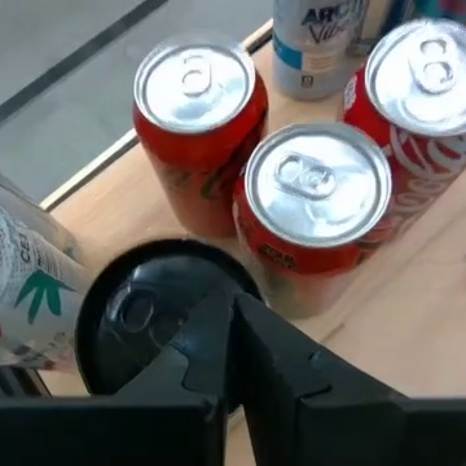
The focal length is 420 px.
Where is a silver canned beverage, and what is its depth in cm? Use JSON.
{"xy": [313, 23], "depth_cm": 24.9}
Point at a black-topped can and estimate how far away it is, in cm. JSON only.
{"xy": [161, 277], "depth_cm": 12.4}
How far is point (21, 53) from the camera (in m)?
1.60
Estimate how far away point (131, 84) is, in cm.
145.3
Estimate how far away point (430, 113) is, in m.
0.16
